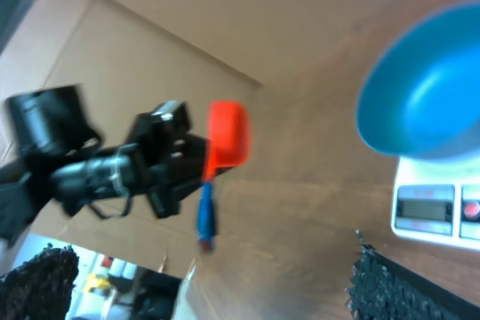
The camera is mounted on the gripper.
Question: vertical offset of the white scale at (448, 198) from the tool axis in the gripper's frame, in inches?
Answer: 3.8 in down

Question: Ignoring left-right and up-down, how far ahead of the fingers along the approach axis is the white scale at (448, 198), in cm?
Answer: 19.3 cm

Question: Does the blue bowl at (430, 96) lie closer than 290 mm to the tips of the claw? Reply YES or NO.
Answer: NO

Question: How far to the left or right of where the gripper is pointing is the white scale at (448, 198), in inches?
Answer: 9.8 in right

